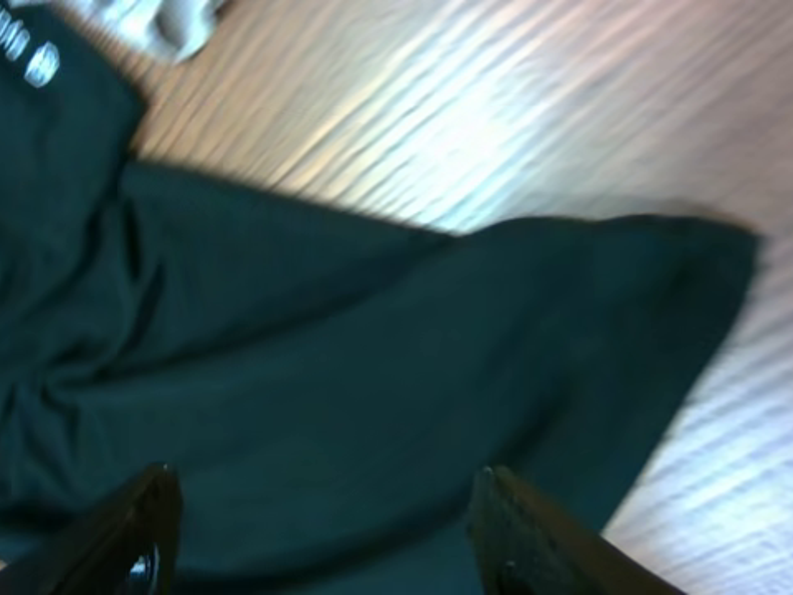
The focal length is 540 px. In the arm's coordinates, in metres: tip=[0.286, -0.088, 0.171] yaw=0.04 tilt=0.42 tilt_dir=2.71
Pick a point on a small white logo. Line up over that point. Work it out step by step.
Small white logo: pixel (43, 65)
Going straight down, the gripper lands at: (466, 286)
Gap right in the picture ≈ -0.260 m
Gap up in the picture ≈ 0.115 m
Picture right, in the arm's axes = (cos(yaw), sin(yaw)) = (cos(0.04), sin(0.04)) = (0.999, 0.040)
Picture up, in the arm's axes = (-sin(yaw), cos(yaw)) = (-0.040, 0.999)
Move = gap right × picture right + gap up × picture up = -0.260 × (0.999, 0.040) + 0.115 × (-0.040, 0.999) = (-0.264, 0.104) m
Goal = tip + move = (0.286, -0.088) + (-0.264, 0.104) = (0.022, 0.016) m
Length of the move = √((-0.264)² + 0.104²) = 0.284 m
Lined up already (within 0.02 m)? 0.284 ≥ 0.02, so no
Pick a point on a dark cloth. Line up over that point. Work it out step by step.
Dark cloth: pixel (142, 314)
Going straight down, the gripper lands at: (466, 286)
Gap right in the picture ≈ -0.199 m
Gap up in the picture ≈ -0.037 m
Picture right, in the arm's axes = (cos(yaw), sin(yaw)) = (cos(0.04), sin(0.04)) = (0.999, 0.040)
Picture up, in the arm's axes = (-sin(yaw), cos(yaw)) = (-0.040, 0.999)
Move = gap right × picture right + gap up × picture up = -0.199 × (0.999, 0.040) + (-0.037) × (-0.040, 0.999) = (-0.197, -0.045) m
Goal = tip + move = (0.286, -0.088) + (-0.197, -0.045) = (0.089, -0.133) m
Length of the move = √((-0.197)² + (-0.045)²) = 0.202 m
Lined up already (within 0.02 m)? 0.202 ≥ 0.02, so no
